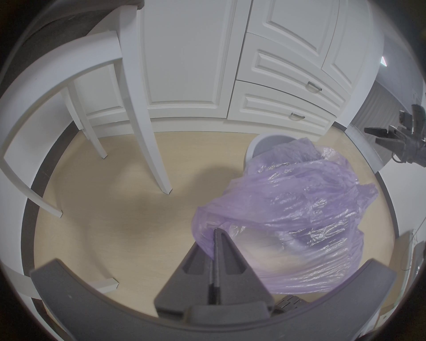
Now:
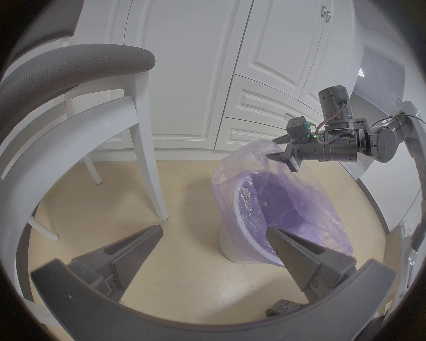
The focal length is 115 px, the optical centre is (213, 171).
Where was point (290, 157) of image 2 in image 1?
moved
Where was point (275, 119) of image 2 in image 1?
[296, 87]
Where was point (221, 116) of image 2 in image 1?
[234, 79]
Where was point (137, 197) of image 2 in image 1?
[140, 169]
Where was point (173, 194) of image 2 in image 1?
[179, 165]
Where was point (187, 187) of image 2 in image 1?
[195, 158]
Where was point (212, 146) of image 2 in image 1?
[224, 115]
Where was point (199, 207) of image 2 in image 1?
[207, 179]
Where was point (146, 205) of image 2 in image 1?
[149, 176]
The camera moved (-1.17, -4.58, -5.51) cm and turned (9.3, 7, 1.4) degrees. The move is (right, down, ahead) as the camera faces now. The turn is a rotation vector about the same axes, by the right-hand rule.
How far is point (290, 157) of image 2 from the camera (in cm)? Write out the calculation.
Match in image 1: it moved, so can't triangulate
Estimated depth ≈ 24.1 cm
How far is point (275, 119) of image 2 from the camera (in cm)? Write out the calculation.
Match in image 1: (296, 87)
Lens distortion: too large to triangulate
Estimated depth ≈ 52.8 cm
